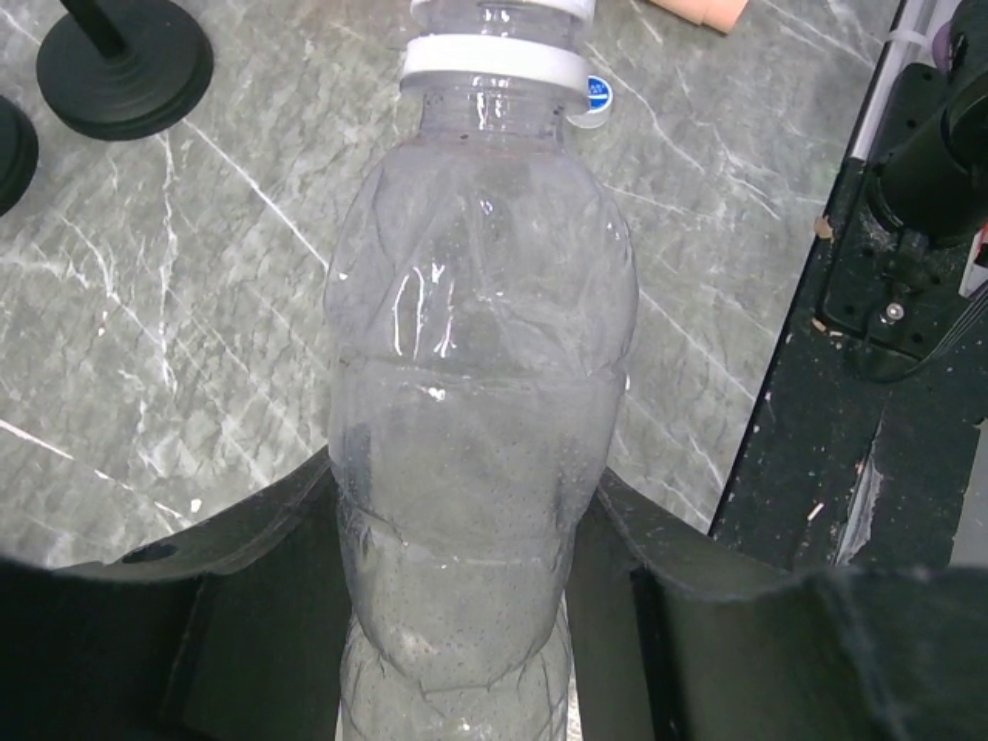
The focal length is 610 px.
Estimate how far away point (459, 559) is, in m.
0.086
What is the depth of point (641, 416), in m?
0.337
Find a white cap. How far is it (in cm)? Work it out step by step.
Position in the image: (457, 53)
Opposite edges: (407, 54), (586, 70)
Size in the image = √((586 - 407)² + (70 - 54)²) = 180 px
True size ≈ 2.8 cm
Distance from the camera = focal length · true size / size in the image = 610 · 2.8 / 180 = 9.5 cm
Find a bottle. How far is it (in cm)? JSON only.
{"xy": [482, 286], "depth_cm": 8.2}
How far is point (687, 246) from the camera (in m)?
0.366
